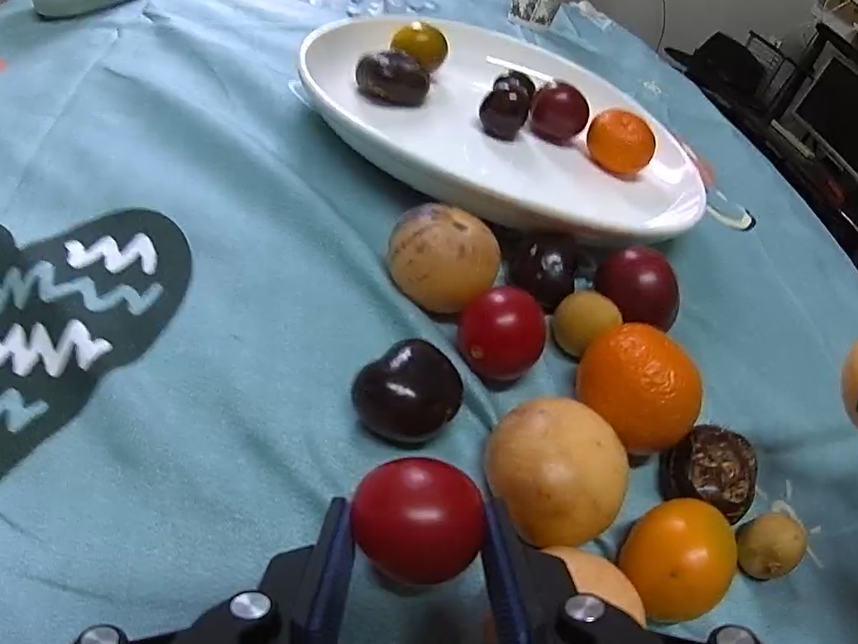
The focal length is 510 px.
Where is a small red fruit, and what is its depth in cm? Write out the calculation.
Pixel: (500, 332)
Opposite edges: (469, 366), (535, 300)
Size in pixels = sqrt((535 - 469)**2 + (366 - 300)**2) = 93 px
Actual size ~ 3.2 cm
Distance from the camera = focal length * actual size / size in pixels = 510 * 3.2 / 93 = 17.5 cm
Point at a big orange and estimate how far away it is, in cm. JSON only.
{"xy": [633, 377], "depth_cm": 15.1}
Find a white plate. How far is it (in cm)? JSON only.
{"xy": [647, 205], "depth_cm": 27.6}
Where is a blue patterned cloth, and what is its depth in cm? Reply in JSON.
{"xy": [59, 343], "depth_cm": 14.3}
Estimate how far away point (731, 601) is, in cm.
14.8
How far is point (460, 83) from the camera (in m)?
0.31
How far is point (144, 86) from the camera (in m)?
0.24
